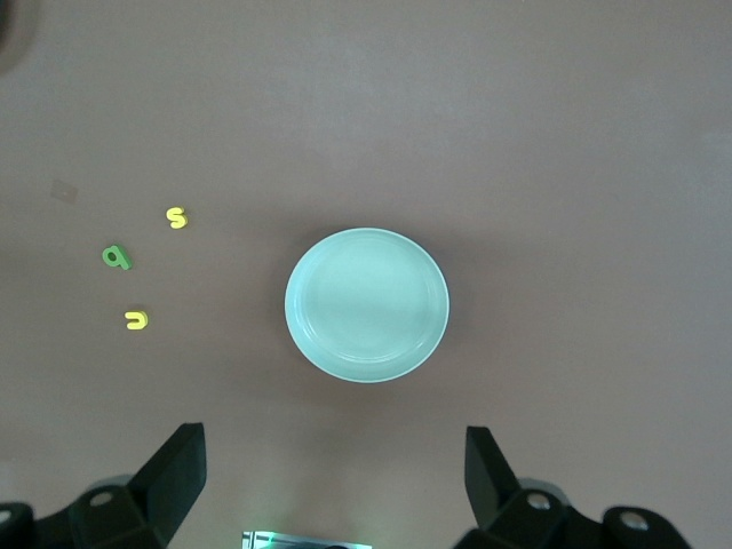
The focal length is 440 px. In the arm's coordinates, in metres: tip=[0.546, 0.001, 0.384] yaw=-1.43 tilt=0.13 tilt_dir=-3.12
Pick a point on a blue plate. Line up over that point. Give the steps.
Blue plate: at (367, 300)
Spot straight below the gripper: (361, 247)
Gap right in the image ≈ 0.007 m
Gap up in the image ≈ -0.068 m
Image right, in the arm's axes = (cos(yaw), sin(yaw)) = (cos(-1.43), sin(-1.43)) = (0.140, -0.990)
Image up, in the arm's axes = (-sin(yaw), cos(yaw)) = (0.990, 0.140)
Move = gap right × image right + gap up × image up = 0.007 × (0.140, -0.990) + (-0.068) × (0.990, 0.140) = (-0.066, -0.016) m
Goal = tip + move = (0.546, 0.001) + (-0.066, -0.016) = (0.480, -0.015) m
Distance to move = √((-0.066)² + (-0.016)²) = 0.068 m
Already lined up (within 0.02 m)? 0.068 ≥ 0.02, so no
